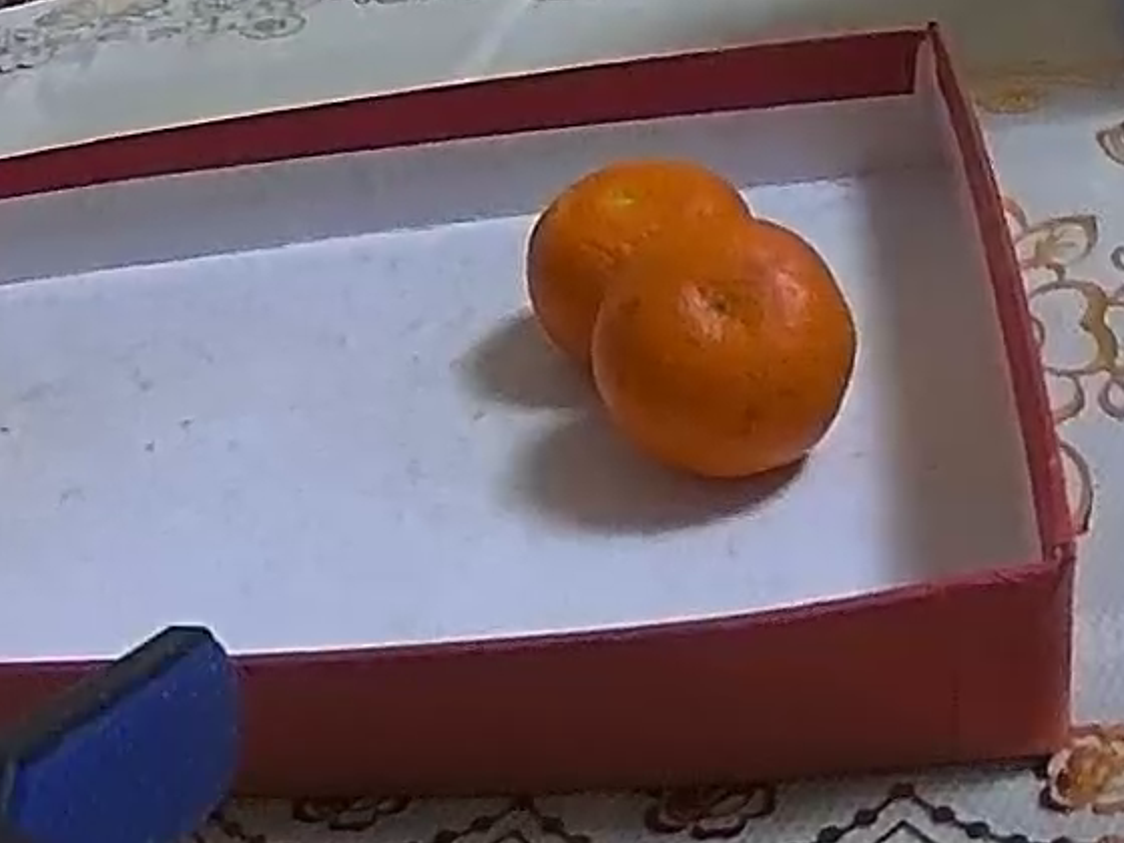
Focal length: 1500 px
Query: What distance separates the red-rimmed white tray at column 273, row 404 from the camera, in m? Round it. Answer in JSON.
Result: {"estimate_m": 0.30}
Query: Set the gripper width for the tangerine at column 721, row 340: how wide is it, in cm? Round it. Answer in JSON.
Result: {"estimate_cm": 4}
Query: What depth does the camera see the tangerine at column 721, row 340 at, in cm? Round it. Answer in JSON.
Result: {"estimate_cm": 23}
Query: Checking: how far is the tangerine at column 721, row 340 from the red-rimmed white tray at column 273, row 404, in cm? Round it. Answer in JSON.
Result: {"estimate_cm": 11}
